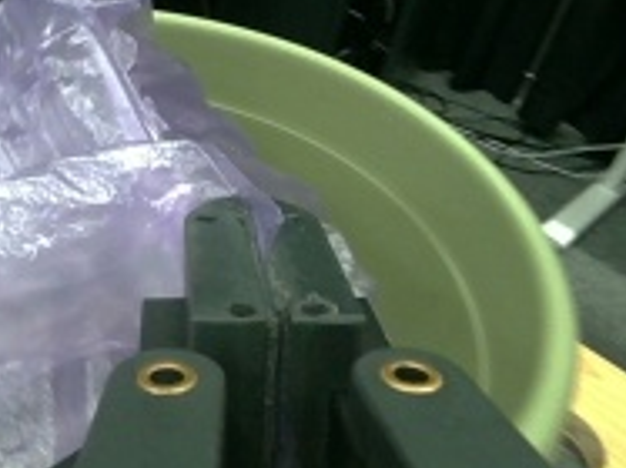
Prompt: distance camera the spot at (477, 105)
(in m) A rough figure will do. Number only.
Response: 2.20

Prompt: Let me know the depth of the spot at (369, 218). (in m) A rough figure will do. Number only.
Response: 0.27

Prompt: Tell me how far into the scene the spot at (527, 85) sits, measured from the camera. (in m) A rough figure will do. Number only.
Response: 2.19

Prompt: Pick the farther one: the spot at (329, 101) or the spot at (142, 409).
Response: spot at (329, 101)

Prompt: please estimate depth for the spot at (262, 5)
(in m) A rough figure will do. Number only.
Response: 1.60

